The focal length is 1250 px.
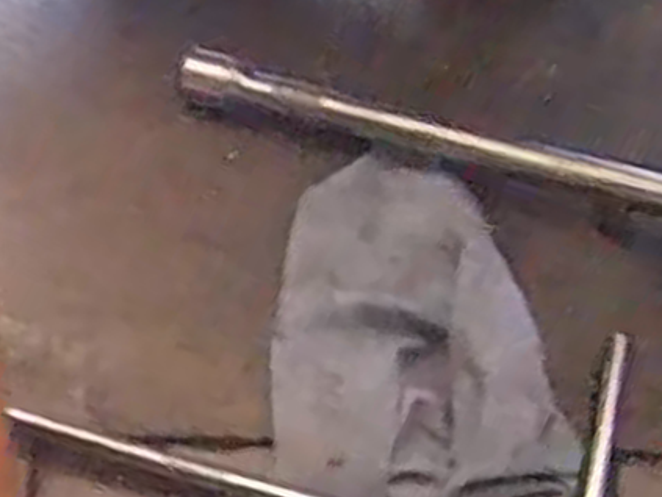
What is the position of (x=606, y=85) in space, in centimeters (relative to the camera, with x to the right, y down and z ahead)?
(12.7, -7.5, 58.7)

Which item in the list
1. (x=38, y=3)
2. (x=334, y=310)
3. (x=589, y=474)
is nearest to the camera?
(x=589, y=474)

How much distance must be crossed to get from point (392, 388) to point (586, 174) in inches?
4.49

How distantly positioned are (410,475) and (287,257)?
0.104 metres

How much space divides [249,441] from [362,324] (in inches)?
2.36

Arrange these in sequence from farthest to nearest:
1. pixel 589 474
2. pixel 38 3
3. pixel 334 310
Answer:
1. pixel 38 3
2. pixel 334 310
3. pixel 589 474

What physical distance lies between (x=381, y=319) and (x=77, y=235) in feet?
0.428

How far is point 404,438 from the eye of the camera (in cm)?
43.1

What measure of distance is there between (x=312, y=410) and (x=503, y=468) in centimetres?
7.0

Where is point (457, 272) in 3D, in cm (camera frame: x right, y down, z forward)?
(4.7, 0.9, 46.2)

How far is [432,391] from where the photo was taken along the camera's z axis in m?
0.439

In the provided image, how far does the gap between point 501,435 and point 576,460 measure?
0.086ft

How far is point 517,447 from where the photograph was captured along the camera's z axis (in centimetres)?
42.4

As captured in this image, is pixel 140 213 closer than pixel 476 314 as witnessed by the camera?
No

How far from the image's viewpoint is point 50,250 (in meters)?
0.496

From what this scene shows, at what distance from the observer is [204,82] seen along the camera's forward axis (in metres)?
0.531

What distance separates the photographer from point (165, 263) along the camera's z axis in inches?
19.36

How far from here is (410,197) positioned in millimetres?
491

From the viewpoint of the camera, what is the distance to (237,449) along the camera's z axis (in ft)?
1.439

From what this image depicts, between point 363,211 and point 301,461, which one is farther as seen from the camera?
point 363,211

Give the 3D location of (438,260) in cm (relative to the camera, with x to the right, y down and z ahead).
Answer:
(4.0, 0.4, 46.8)

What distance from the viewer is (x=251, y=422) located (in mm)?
448

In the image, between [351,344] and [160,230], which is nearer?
[351,344]
